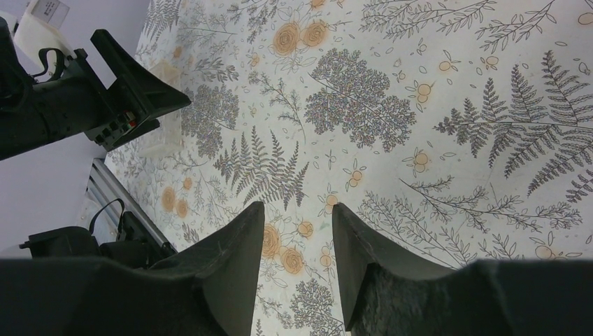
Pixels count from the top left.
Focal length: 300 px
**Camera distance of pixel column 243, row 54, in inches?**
~15.7 in.

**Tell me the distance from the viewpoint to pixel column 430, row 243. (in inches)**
~9.8 in.

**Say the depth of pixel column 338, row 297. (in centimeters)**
~29.4 cm.

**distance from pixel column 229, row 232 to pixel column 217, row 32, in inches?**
~16.3 in.

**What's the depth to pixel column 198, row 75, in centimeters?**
~45.6 cm.

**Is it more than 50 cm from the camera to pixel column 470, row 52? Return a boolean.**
False

